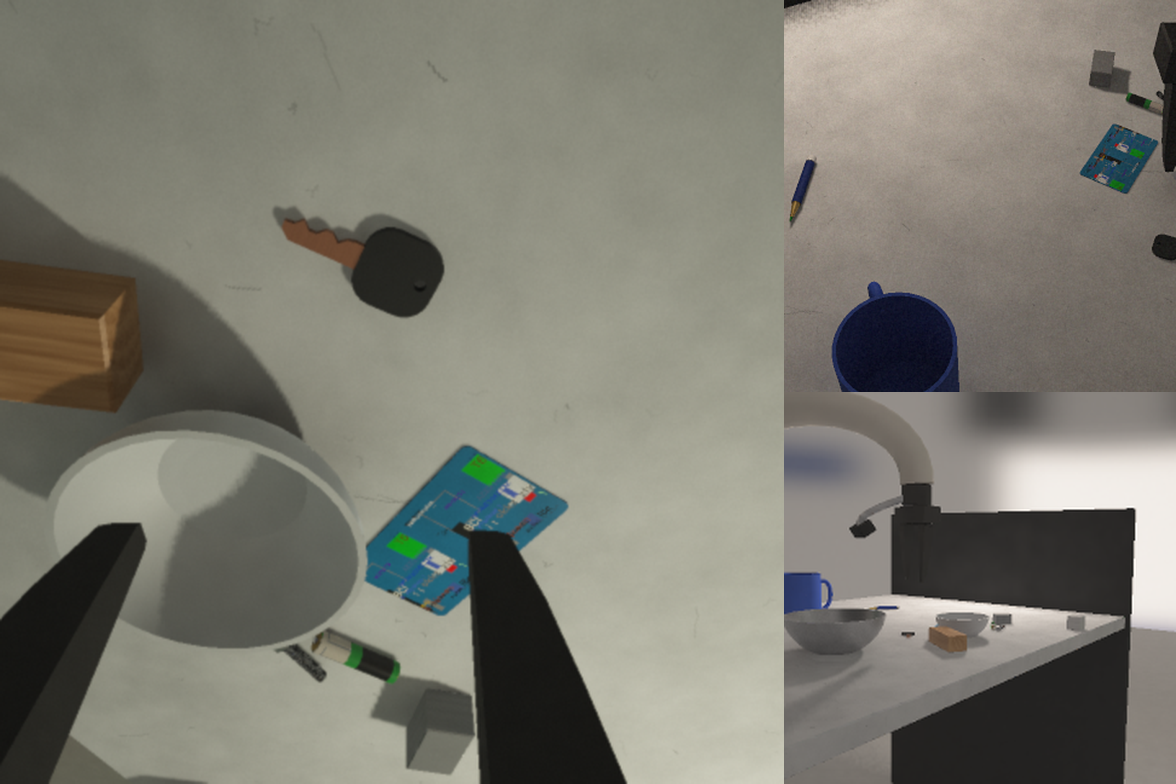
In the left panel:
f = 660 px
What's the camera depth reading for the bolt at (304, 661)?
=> Approximately 31.2 centimeters.
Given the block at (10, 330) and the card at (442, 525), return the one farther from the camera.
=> The card.
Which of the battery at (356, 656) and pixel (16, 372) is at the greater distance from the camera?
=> The battery at (356, 656).
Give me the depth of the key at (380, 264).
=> Approximately 20.4 centimeters.
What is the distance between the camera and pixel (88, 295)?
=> Approximately 19.7 centimeters.
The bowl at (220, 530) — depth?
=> Approximately 26.8 centimeters.
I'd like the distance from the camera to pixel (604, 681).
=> Approximately 32.8 centimeters.
